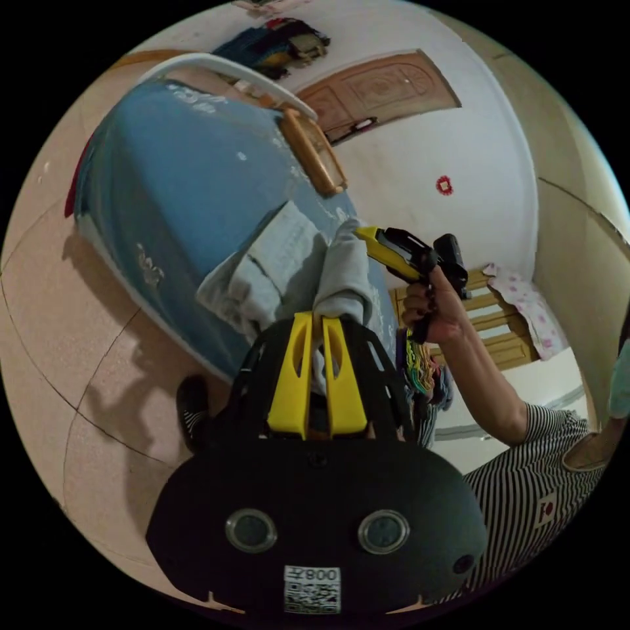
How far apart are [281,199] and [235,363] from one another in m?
0.519

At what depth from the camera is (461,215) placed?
7.245ft

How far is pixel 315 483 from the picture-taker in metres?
0.041

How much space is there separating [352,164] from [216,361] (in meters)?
3.250

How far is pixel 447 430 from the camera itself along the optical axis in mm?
1580

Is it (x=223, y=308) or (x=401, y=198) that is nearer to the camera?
(x=223, y=308)

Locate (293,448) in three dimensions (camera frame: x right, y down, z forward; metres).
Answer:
(-0.008, 0.040, 0.050)

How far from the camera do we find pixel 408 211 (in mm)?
2555

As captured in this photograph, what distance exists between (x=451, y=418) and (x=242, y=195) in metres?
2.574

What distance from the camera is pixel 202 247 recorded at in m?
0.267

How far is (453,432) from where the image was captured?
4.995 feet

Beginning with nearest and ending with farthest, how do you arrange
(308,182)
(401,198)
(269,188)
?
(269,188) → (308,182) → (401,198)

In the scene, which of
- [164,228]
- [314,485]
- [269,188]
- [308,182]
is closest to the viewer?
[314,485]

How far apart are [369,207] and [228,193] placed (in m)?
3.110

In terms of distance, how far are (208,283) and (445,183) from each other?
11.417 ft

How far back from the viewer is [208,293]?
0.259 meters

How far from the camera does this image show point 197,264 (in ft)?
0.885

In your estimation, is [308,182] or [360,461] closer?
[360,461]

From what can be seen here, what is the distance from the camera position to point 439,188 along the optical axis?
2.083 m

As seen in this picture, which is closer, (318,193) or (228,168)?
(228,168)

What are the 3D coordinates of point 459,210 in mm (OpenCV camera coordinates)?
(2315, -1834, 2168)

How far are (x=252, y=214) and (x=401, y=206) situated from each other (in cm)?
313.1

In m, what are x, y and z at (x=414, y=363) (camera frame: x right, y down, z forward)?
(0.771, 0.336, 1.359)
